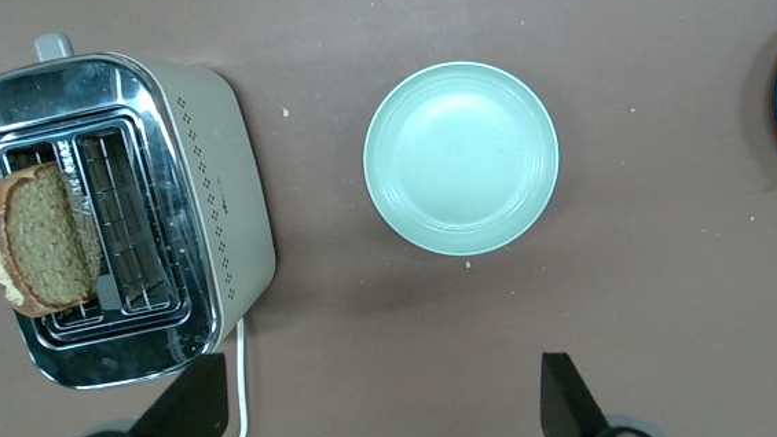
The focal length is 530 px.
Operator: What translation of the gripper, in its own frame, lands the fingertips on the mint-green plate seen at (x=462, y=146)?
Robot: right: 5.4 cm / up: 4.4 cm / forward: 39.8 cm
Operator: What about the toaster seen at (x=147, y=142), within 10 cm of the jaw tips? Answer yes or no.
Robot: no
Operator: After a 9.3 cm push forward along its pointing axis, is the end effector still shy of the slice seen at (x=44, y=260)? Answer yes or no.
Robot: yes
